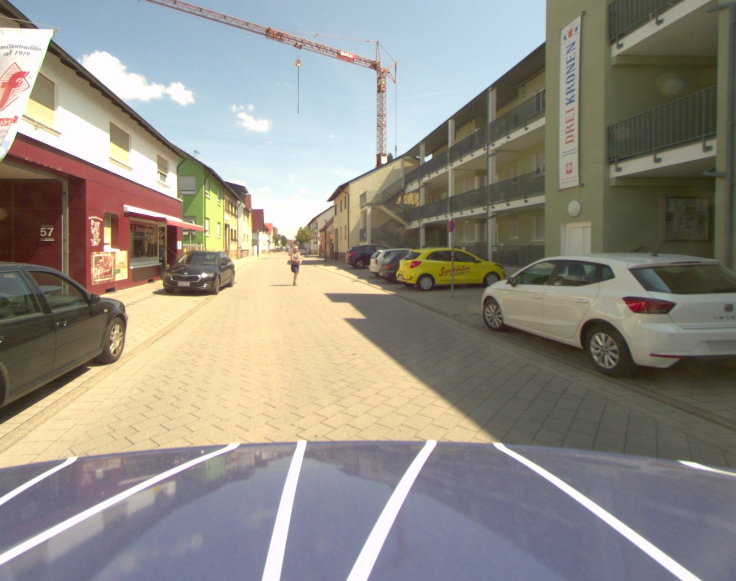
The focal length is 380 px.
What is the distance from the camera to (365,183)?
111ft

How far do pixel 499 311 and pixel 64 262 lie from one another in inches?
448

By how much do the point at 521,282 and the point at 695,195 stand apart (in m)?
7.37

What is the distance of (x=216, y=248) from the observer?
29906 mm

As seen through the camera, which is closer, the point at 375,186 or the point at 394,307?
the point at 394,307

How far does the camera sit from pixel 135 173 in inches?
522

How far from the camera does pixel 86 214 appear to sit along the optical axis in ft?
32.7

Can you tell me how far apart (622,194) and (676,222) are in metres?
1.58

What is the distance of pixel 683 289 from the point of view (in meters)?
5.39

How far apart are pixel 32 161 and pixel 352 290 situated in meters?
10.9

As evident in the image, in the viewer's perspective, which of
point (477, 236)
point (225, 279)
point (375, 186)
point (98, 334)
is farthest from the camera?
point (375, 186)

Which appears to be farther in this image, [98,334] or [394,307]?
[394,307]

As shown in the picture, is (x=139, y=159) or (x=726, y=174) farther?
(x=139, y=159)

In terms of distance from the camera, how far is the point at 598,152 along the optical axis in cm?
1073

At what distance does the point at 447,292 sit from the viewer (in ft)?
47.9

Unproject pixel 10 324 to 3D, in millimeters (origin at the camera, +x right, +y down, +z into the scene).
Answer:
(-3192, 325, 2960)

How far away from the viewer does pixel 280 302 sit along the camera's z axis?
11.5 meters

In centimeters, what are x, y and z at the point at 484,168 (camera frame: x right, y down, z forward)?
(666, -739, 2382)

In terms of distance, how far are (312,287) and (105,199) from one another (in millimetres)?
8618

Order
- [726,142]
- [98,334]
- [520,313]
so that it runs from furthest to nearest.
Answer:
1. [726,142]
2. [520,313]
3. [98,334]

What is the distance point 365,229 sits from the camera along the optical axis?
3180cm

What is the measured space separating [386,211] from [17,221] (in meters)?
26.2

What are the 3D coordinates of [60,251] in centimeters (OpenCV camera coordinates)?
(-884, -108, 954)
